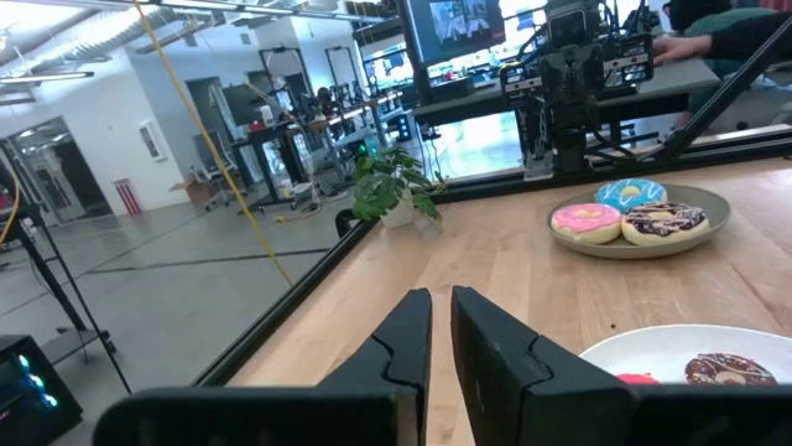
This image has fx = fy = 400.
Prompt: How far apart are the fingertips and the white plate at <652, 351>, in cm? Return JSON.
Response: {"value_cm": 27.1}

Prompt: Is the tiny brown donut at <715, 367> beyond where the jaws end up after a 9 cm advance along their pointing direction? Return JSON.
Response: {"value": true}

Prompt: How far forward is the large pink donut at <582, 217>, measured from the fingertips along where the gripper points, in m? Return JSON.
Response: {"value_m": 0.373}

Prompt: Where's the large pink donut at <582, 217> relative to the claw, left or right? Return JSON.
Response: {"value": "right"}

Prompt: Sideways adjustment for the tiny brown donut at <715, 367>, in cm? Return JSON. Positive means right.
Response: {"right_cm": 20.3}

